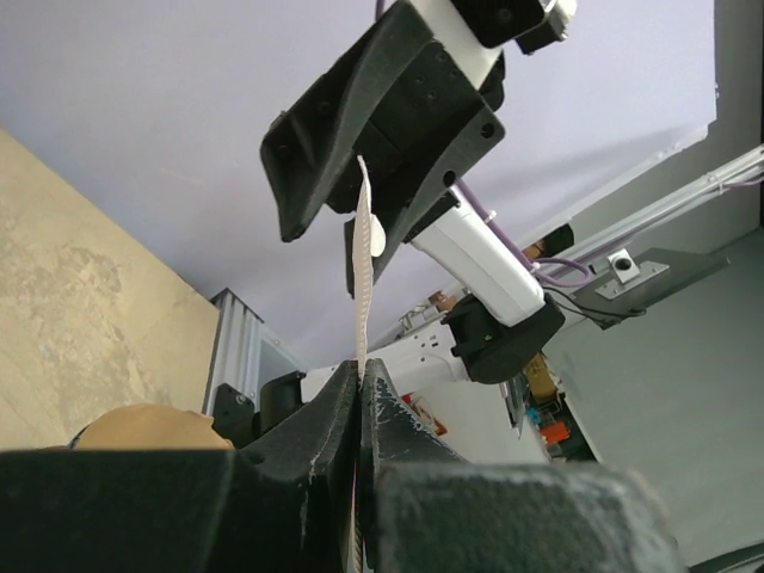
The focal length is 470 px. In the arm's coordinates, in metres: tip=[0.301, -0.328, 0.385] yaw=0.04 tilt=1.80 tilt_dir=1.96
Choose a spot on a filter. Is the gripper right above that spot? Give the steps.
Filter: at (362, 275)
Spot straight below the gripper: left of the image
Gap right in the image ≈ -0.025 m (as if seen from straight overhead; perspective puts the point's pixel right of the landing spot)
Gap up in the image ≈ 0.003 m
Image right, in the arm's axes = (cos(yaw), sin(yaw)) = (cos(0.04), sin(0.04)) = (0.999, 0.040)
Image up, in the arm's axes = (-sin(yaw), cos(yaw)) = (-0.040, 0.999)
Move = gap right · image right + gap up · image up = -0.025 · (0.999, 0.040) + 0.003 · (-0.040, 0.999) = (-0.025, 0.002) m
New position = tip + move = (0.301, -0.328) + (-0.025, 0.002) = (0.276, -0.326) m
Distance to move = √((-0.025)² + 0.002²) = 0.025 m
Lined up (within 0.02 m)? 0.025 ≥ 0.02, so no
